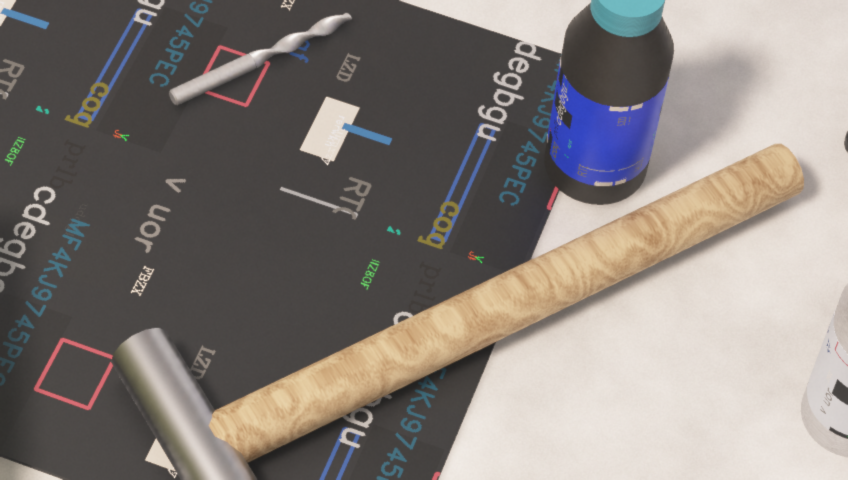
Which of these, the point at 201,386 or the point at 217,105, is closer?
the point at 201,386

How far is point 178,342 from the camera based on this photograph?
1.037 meters

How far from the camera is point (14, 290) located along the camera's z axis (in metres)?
1.047

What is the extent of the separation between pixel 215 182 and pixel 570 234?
159 millimetres

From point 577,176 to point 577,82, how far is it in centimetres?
6.2

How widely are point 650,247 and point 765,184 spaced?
0.062 m

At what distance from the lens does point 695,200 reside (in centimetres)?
106.1

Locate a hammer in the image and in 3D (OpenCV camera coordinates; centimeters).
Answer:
[436, 328], at (0.5, 3.7, 101.8)

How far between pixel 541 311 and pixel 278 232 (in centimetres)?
12.4

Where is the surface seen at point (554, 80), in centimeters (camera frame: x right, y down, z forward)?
(6.0, -7.4, 112.5)

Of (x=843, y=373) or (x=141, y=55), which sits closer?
(x=843, y=373)

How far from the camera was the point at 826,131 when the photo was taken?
1121 millimetres

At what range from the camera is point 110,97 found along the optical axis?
1.105 meters

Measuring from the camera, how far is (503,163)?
1.097 m

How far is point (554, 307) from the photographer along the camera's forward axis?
40.94 inches

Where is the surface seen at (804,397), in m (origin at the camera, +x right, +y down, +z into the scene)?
(0.161, 0.067, 1.033)

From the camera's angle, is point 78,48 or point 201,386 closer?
point 201,386

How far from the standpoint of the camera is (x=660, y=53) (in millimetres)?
1015
